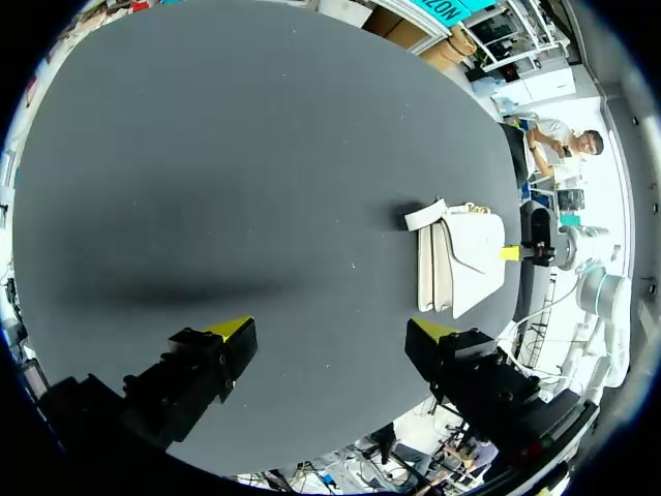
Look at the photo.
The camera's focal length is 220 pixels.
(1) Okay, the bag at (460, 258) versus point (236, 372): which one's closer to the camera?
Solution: Point (236, 372)
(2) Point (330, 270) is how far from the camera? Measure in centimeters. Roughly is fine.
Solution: 22 centimetres
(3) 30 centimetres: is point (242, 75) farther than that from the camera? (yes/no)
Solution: No
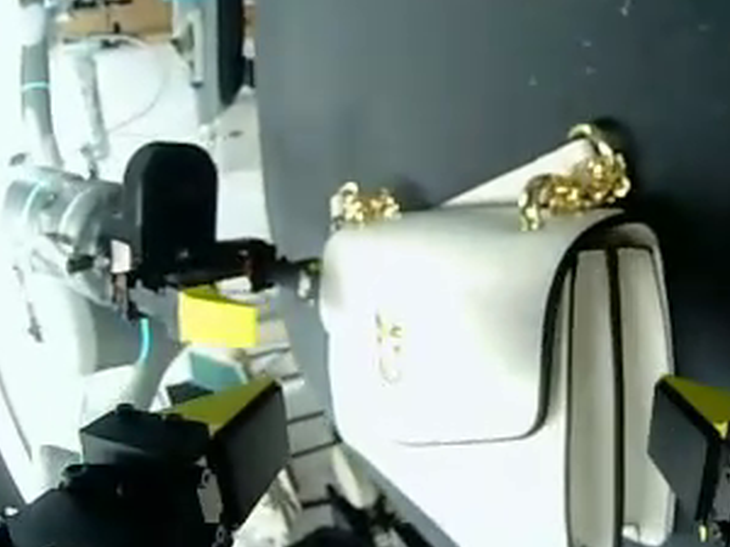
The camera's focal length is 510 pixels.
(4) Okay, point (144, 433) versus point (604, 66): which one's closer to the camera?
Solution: Point (144, 433)
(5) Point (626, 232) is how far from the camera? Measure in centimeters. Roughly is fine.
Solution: 14 centimetres
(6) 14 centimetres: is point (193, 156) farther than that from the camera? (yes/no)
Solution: Yes
